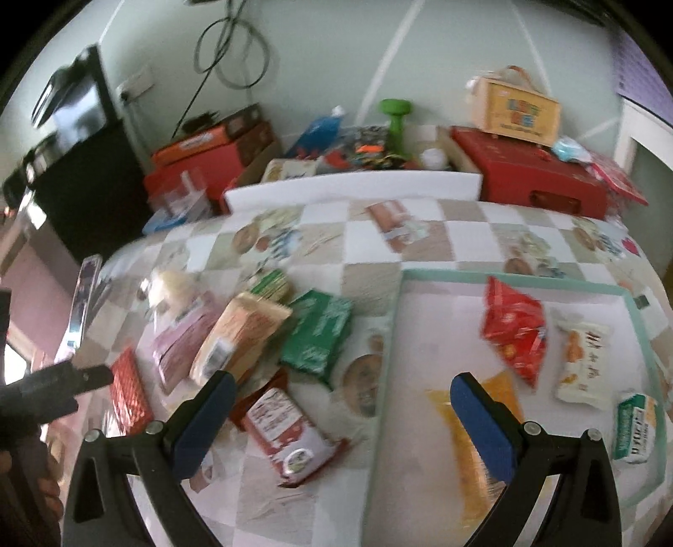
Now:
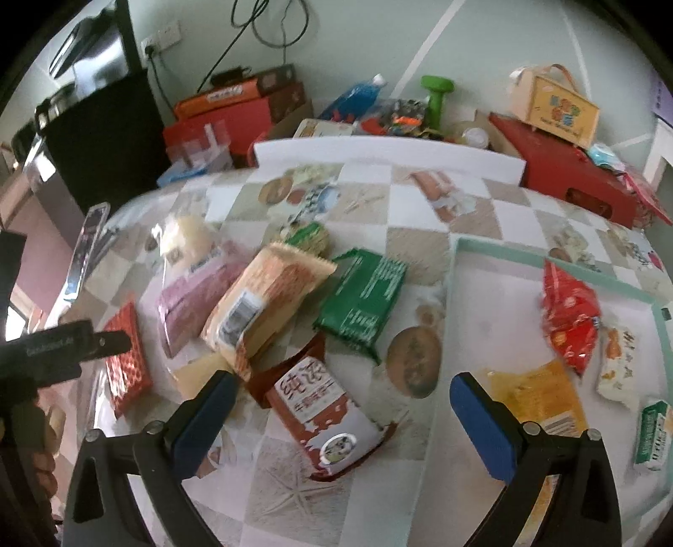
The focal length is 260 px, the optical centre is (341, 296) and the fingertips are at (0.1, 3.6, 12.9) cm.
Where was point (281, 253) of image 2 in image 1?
[246, 303]
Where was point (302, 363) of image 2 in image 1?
[268, 393]
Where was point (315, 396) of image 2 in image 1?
[278, 420]
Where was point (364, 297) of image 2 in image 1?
[316, 334]
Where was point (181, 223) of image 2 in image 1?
[165, 278]
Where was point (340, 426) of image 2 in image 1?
[298, 442]
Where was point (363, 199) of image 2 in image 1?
[322, 239]
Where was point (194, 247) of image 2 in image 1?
[177, 299]
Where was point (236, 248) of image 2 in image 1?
[213, 298]
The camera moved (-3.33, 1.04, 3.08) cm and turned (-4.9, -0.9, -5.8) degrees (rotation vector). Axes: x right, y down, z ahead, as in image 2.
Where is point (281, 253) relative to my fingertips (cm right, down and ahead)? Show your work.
In image 1: (246, 303)
Lens distortion: too large to triangulate
Estimated depth ≈ 17.2 cm
Right of the camera = (x - centre x) × depth / focal length = (281 - 341) × 17.2 / 260 = -4.0 cm
Down from the camera = (y - centre y) × depth / focal length = (253 - 296) × 17.2 / 260 = -2.8 cm
From the fingertips = (right, down, depth) - fingertips = (-4.0, -2.8, 17.2) - (0.1, 3.6, 12.9) = (-4.1, -6.4, 4.3) cm
Between the fingers? no
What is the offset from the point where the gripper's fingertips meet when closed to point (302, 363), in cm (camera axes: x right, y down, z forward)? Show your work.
In image 1: (268, 393)
Lens distortion: too large to triangulate
Estimated depth ≈ 14.9 cm
Right of the camera = (x - centre x) × depth / focal length = (302 - 341) × 14.9 / 260 = -2.2 cm
Down from the camera = (y - centre y) × depth / focal length = (363 - 296) × 14.9 / 260 = 3.8 cm
From the fingertips = (right, down, depth) - fingertips = (-2.2, 3.8, 14.9) - (0.1, 3.6, 12.9) = (-2.3, 0.2, 2.0) cm
Between the fingers? no
